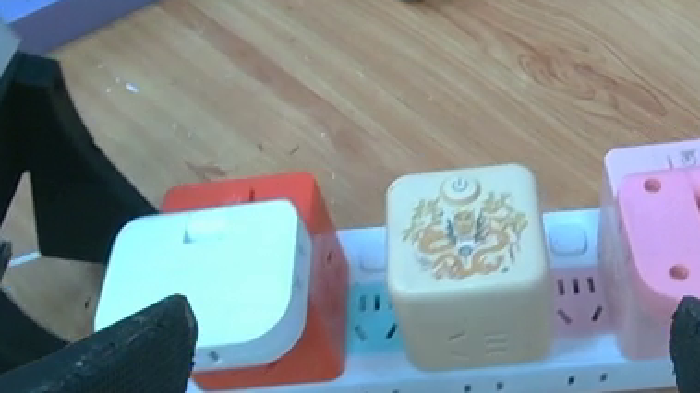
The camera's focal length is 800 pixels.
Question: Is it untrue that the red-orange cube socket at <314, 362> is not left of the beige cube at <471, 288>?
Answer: Yes.

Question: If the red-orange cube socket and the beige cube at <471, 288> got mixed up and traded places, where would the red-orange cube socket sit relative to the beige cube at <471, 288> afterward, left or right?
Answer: Right.

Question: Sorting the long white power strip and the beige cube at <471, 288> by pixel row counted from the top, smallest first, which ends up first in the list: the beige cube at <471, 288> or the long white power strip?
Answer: The beige cube.

